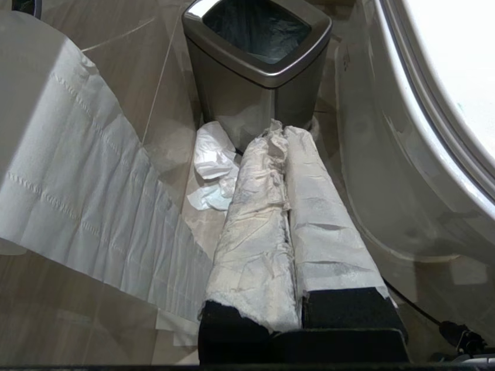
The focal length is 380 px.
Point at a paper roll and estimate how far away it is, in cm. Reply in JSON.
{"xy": [19, 167], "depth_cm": 16.4}
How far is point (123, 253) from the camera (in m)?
0.267
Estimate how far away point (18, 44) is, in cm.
17.5
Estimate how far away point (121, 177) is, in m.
0.254
